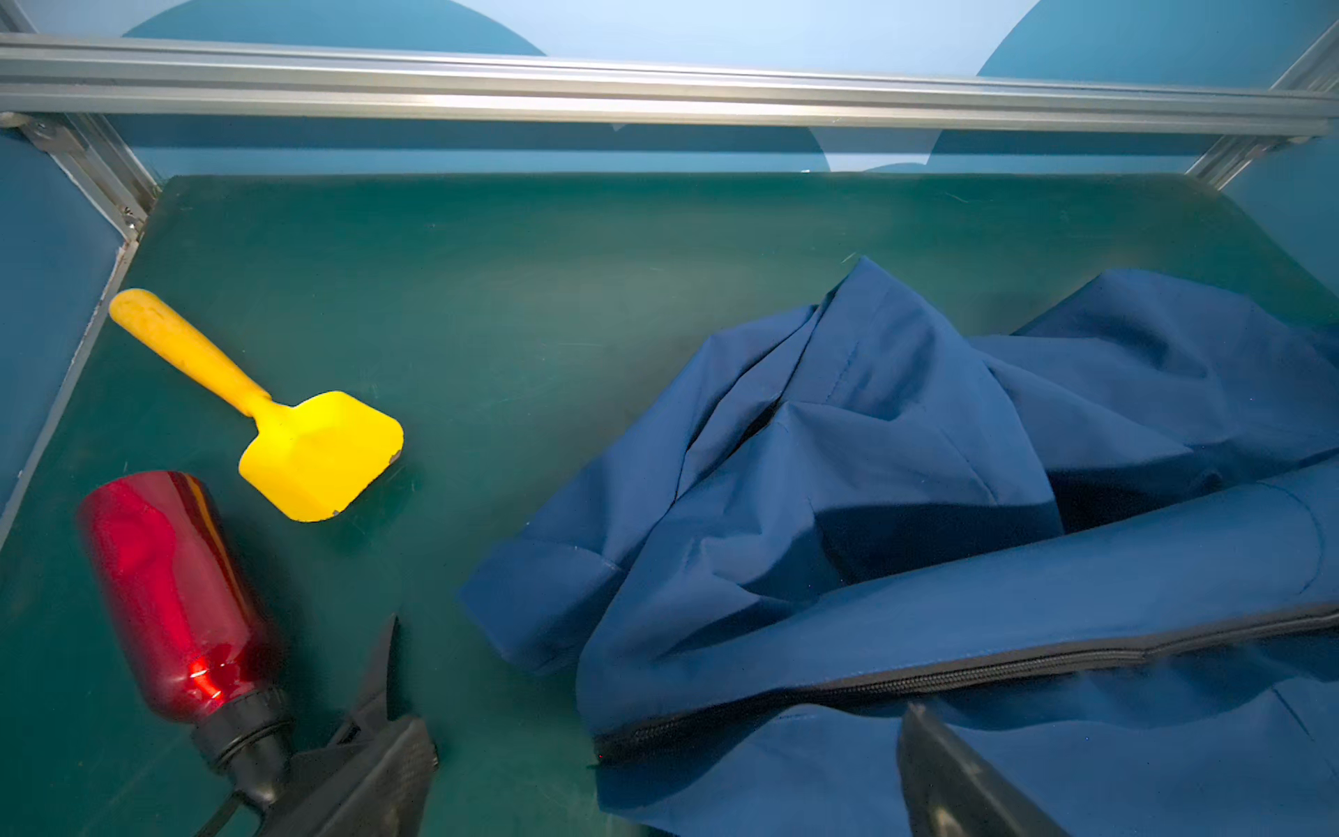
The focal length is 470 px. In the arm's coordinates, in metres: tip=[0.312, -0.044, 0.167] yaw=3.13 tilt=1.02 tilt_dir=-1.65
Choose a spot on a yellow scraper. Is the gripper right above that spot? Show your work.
Yellow scraper: pixel (290, 427)
Where the gripper would land: (621, 753)
Gap right in the picture ≈ -0.196 m
Gap up in the picture ≈ 0.153 m
Picture right, in the arm's axes = (cos(yaw), sin(yaw)) = (cos(3.13), sin(3.13)) = (-1.000, 0.012)
Picture up, in the arm's axes = (-sin(yaw), cos(yaw)) = (-0.012, -1.000)
Move = gap right × picture right + gap up × picture up = -0.196 × (-1.000, 0.012) + 0.153 × (-0.012, -1.000) = (0.194, -0.155) m
Target = tip + move = (0.312, -0.044) + (0.194, -0.155) = (0.506, -0.199) m
Length of the move = √(0.194² + (-0.155)²) = 0.248 m
Lined up (within 0.02 m)? 0.248 ≥ 0.02, so no
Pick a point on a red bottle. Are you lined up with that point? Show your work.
Red bottle: pixel (173, 593)
Where the gripper would land: (621, 753)
Gap right in the picture ≈ -0.200 m
Gap up in the picture ≈ 0.059 m
Picture right, in the arm's axes = (cos(yaw), sin(yaw)) = (cos(3.13), sin(3.13)) = (-1.000, 0.012)
Picture up, in the arm's axes = (-sin(yaw), cos(yaw)) = (-0.012, -1.000)
Move = gap right × picture right + gap up × picture up = -0.200 × (-1.000, 0.012) + 0.059 × (-0.012, -1.000) = (0.199, -0.061) m
Target = tip + move = (0.312, -0.044) + (0.199, -0.061) = (0.511, -0.105) m
Length of the move = √(0.199² + (-0.061)²) = 0.208 m
Lined up (within 0.02 m)? 0.208 ≥ 0.02, so no
